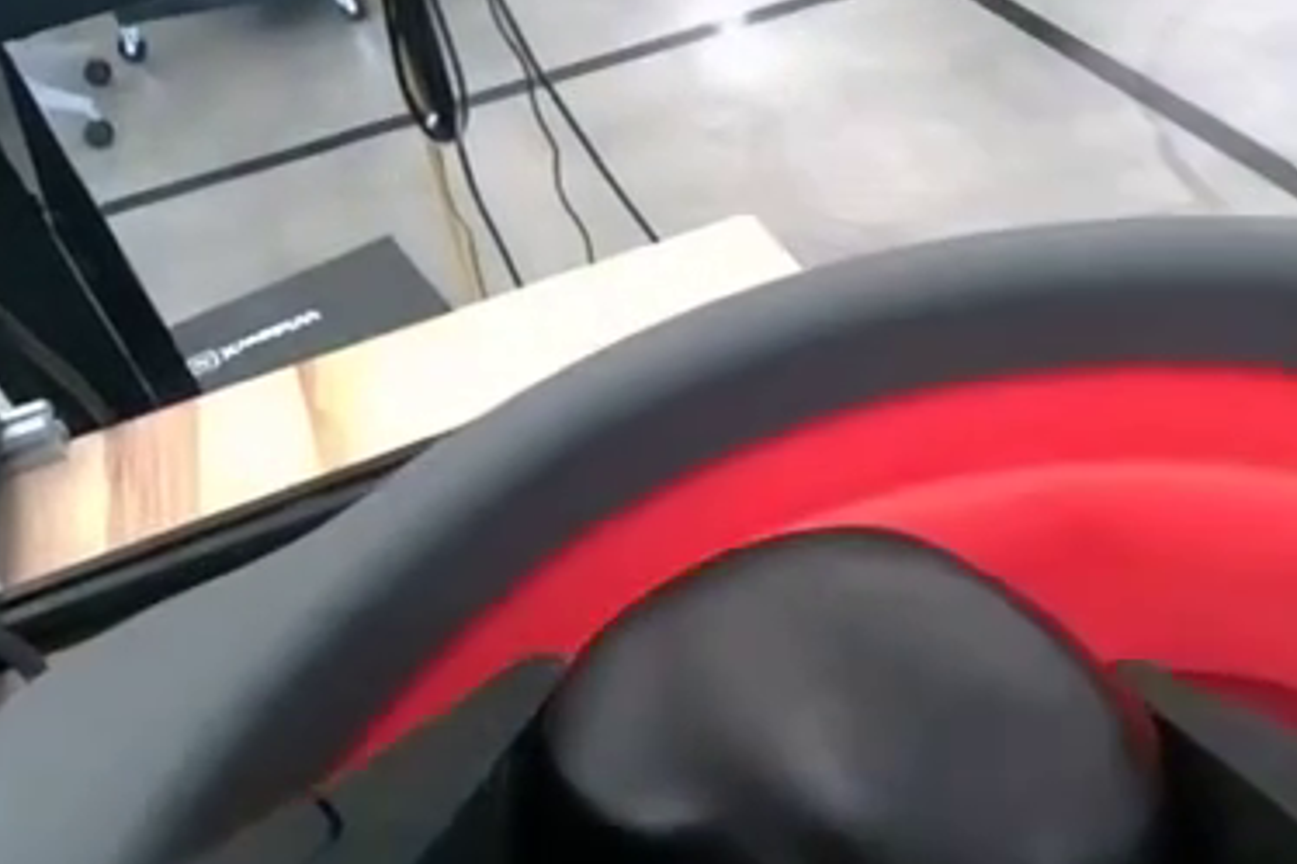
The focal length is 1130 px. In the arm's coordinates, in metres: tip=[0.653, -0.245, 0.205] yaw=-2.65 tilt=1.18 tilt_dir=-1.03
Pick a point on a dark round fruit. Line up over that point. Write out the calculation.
Dark round fruit: at (834, 799)
Where the gripper would land: (837, 705)
Offset right in the image ≈ -0.001 m
Offset up in the image ≈ -0.022 m
Image right, in the arm's axes = (cos(yaw), sin(yaw)) = (cos(-2.65), sin(-2.65)) = (-0.882, -0.472)
Image up, in the arm's axes = (-sin(yaw), cos(yaw)) = (0.472, -0.882)
Move = offset right · image right + offset up · image up = -0.001 · (-0.882, -0.472) + (-0.022) · (0.472, -0.882) = (-0.010, 0.020) m
New position = tip + move = (0.653, -0.245) + (-0.010, 0.020) = (0.643, -0.225) m
Length of the move = √((-0.010)² + 0.020²) = 0.022 m
Lined up to begin with (within 0.02 m)? 0.022 ≥ 0.02, so no
